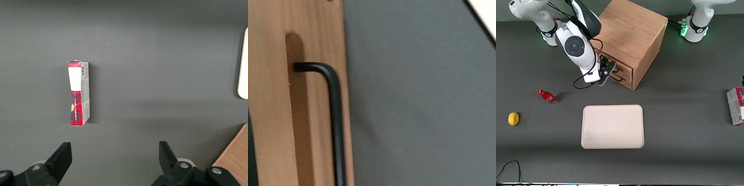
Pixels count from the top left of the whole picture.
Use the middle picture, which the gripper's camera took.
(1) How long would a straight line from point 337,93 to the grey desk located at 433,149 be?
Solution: 16.1 cm.
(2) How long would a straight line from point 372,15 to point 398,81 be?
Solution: 7.6 cm.
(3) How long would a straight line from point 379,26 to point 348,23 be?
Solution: 3.5 cm.
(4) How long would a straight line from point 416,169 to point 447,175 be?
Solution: 3.5 cm.
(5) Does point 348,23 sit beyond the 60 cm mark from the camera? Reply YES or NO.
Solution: NO.
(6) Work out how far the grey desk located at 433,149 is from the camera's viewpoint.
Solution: 38.1 cm.
